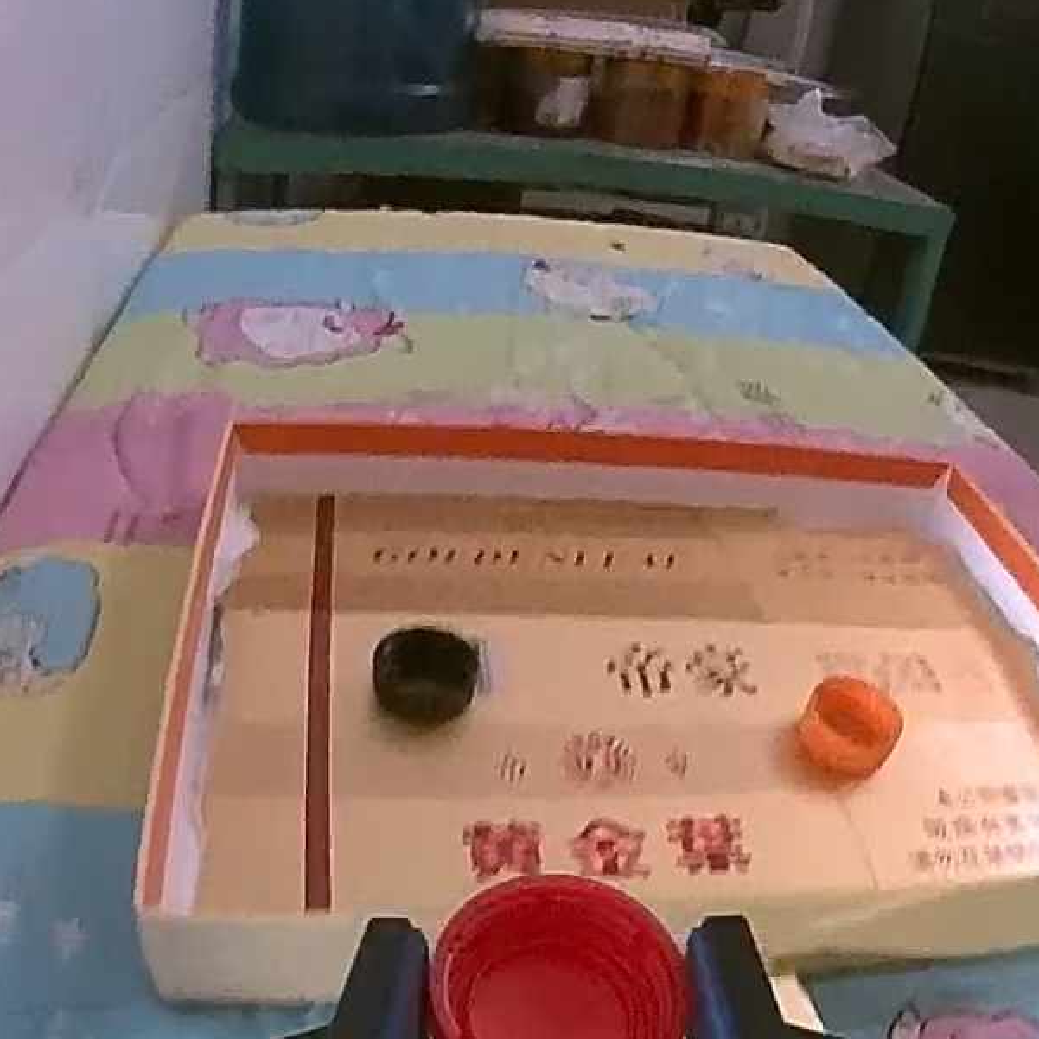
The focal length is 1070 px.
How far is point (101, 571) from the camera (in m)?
0.34
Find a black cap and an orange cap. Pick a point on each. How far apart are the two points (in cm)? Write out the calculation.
Black cap: pixel (424, 673), depth ≈ 29.8 cm
Orange cap: pixel (847, 730), depth ≈ 31.8 cm
Gap in the image plane ≈ 12.7 cm
Depth gap = 31.8 − 29.8 = 2.0 cm
Distance = √(gap in the image plane² + depth gap²) = √(12.7² + 2.0²) = 12.9 cm
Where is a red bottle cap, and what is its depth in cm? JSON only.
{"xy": [559, 1001], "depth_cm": 12.3}
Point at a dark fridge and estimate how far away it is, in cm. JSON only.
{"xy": [1026, 56], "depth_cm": 174.5}
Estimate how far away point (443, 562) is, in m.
0.36
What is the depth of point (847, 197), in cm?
104.8
